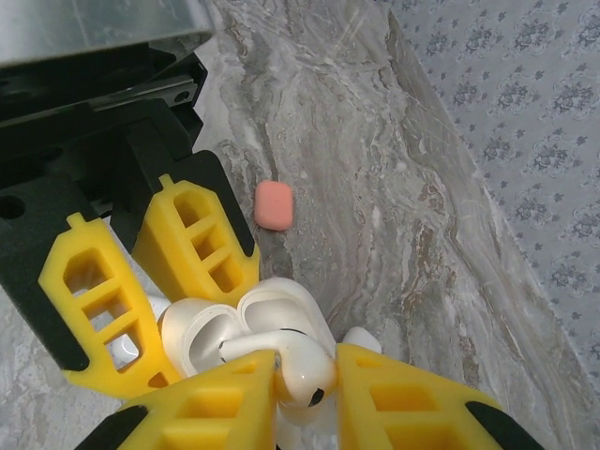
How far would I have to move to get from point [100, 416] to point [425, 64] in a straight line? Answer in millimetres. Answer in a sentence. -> As the crow flies, point [100, 416] to point [425, 64] is 747 millimetres.
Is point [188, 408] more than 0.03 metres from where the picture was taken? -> Yep.
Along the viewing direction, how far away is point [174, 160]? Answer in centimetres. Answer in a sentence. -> The estimated depth of point [174, 160] from the camera is 11.2 centimetres.
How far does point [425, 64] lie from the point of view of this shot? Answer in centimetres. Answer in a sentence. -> From the viewpoint of this photo, point [425, 64] is 71.0 centimetres away.
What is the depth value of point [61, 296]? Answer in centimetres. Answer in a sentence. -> Seen from the camera, point [61, 296] lies at a depth of 8.9 centimetres.
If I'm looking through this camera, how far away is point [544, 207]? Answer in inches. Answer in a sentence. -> Measured from the camera, point [544, 207] is 22.5 inches away.
